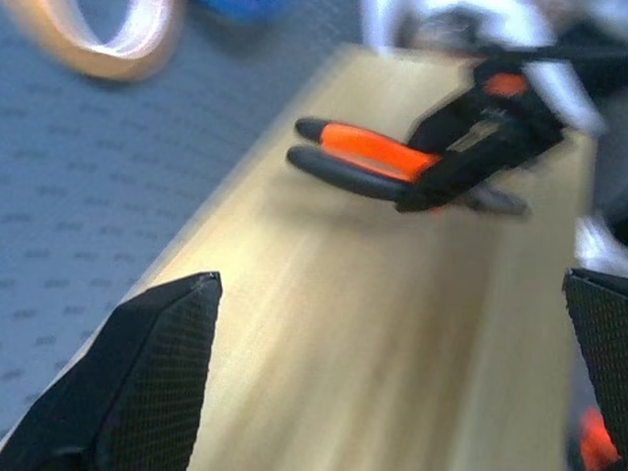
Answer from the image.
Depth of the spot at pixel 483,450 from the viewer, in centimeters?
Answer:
About 26.7 cm
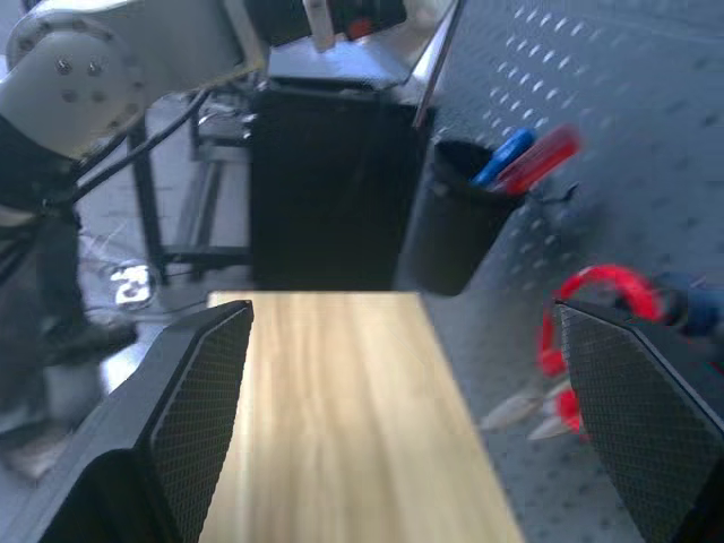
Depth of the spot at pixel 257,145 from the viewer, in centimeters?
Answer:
About 84.9 cm
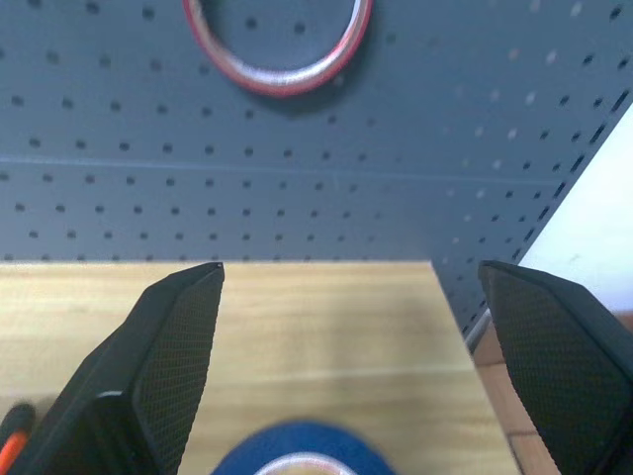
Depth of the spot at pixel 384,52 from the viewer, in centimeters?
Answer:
About 20.5 cm
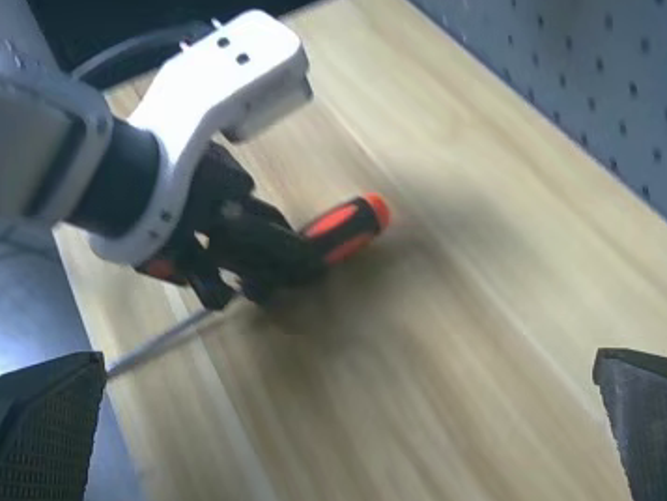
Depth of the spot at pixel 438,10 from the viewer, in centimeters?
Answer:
About 52.7 cm
